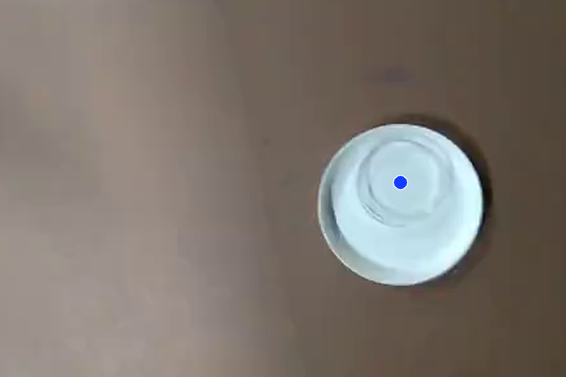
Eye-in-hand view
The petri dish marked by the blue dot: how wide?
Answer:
7.5 in, roughly.
